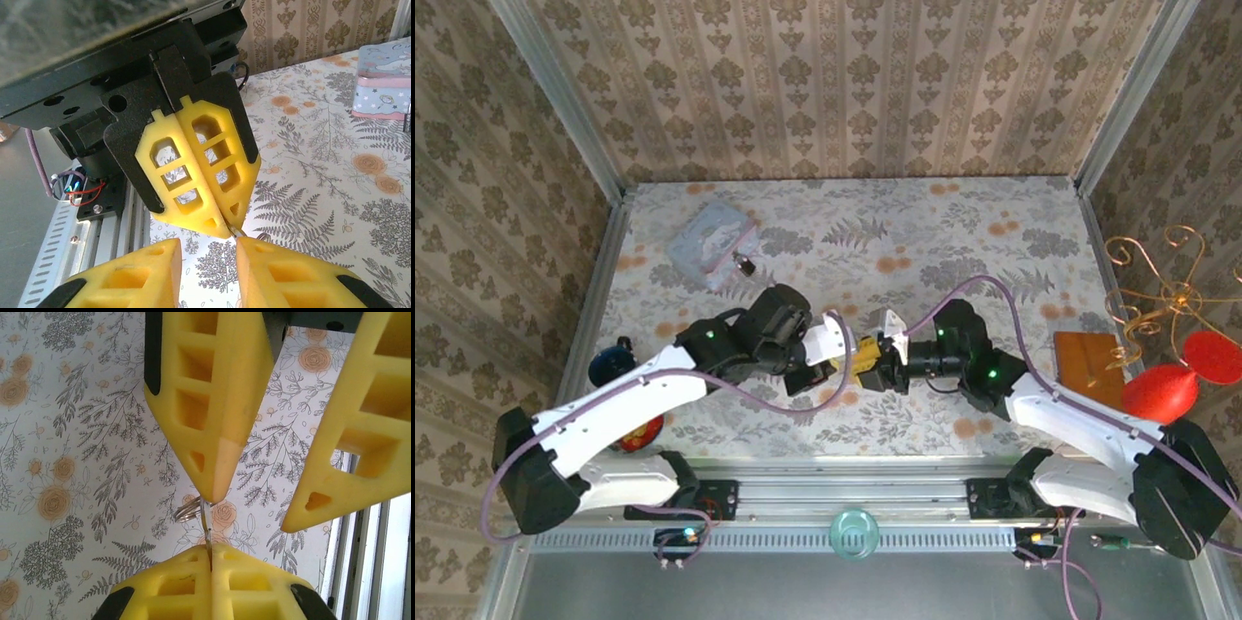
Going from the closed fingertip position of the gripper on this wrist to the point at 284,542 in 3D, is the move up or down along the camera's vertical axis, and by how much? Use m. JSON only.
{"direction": "down", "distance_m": 0.044}

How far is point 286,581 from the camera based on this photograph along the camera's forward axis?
65 mm

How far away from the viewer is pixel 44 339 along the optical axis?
1.162 ft

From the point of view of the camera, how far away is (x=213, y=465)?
0.233 feet

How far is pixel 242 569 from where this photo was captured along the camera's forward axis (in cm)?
7.2

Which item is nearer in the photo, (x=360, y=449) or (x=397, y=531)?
(x=360, y=449)

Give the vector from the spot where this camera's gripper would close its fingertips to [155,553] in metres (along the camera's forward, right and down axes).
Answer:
(0.174, -0.058, 0.059)

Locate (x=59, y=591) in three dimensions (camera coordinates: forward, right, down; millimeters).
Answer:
(267, -159, 135)

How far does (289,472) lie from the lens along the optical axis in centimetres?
27.5

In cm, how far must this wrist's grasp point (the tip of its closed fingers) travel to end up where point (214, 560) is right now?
1.7

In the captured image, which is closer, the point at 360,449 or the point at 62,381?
the point at 360,449

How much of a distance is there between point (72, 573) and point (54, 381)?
0.248 meters

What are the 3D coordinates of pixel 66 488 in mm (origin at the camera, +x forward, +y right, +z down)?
(295, -168, 27)

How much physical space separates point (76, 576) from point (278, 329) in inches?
11.75

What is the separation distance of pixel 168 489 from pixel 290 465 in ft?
0.456

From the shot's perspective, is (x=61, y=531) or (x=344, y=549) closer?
(x=344, y=549)

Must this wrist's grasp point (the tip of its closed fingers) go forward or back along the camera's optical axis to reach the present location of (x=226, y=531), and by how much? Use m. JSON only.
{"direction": "forward", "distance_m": 0.173}

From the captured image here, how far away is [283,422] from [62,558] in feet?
0.963

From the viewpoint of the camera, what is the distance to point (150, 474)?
290 millimetres

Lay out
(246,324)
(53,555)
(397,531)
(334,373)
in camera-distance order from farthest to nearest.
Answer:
1. (334,373)
2. (53,555)
3. (397,531)
4. (246,324)

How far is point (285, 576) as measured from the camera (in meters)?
0.068

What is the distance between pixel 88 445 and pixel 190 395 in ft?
0.899

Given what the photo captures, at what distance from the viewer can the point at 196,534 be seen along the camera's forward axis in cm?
26.9

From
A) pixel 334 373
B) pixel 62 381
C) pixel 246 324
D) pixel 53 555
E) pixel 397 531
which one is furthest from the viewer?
pixel 62 381

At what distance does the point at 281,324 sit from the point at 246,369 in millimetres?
38

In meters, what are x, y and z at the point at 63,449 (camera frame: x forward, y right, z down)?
(0.308, -0.179, -0.021)

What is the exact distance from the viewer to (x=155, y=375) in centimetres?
7.1
